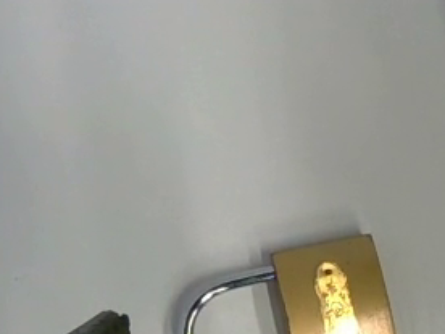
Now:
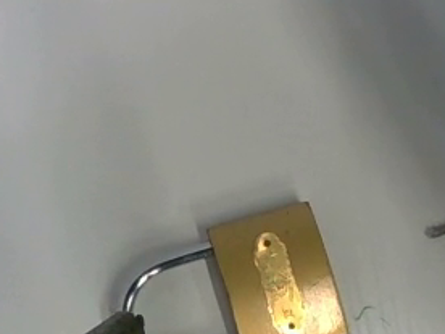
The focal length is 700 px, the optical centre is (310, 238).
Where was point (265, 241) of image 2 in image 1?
[326, 270]
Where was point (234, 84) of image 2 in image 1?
[307, 116]
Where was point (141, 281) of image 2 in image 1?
[204, 299]
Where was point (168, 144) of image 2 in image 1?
[240, 169]
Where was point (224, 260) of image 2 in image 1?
[286, 285]
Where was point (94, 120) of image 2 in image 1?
[171, 141]
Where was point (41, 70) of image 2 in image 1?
[125, 90]
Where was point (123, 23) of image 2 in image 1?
[206, 50]
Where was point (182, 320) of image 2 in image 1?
out of view
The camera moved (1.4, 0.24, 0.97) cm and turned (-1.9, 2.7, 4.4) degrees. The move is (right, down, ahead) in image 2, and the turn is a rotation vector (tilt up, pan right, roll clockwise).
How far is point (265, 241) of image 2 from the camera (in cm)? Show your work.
Match in image 1: (326, 270)
Lens distortion: small
With the camera's turn undone = (326, 270) rotated by (1.9, -2.7, -4.4) degrees = (295, 247)
Disparity in x = 295 - 265 = 30 px
Pixels from centre = 295 - 310 = -15 px
Depth = (focal length · move right - pixels from centre · move ahead) / disparity = (700 · 1.4 - (-15) · 0.97) / 30 = (980 - (-14.55)) / 30 = 994.55 / 30 = 33.2 cm
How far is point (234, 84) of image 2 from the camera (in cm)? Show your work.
Match in image 1: (307, 116)
Lens distortion: small
With the camera's turn undone = (307, 116) rotated by (1.9, -2.7, -4.4) degrees = (264, 94)
Disparity in x = 264 - 234 = 30 px
Pixels from centre = 264 - 310 = -46 px
Depth = (focal length · move right - pixels from centre · move ahead) / disparity = (700 · 1.4 - (-46) · 0.97) / 30 = (980 - (-44.62)) / 30 = 1024.62 / 30 = 34.2 cm
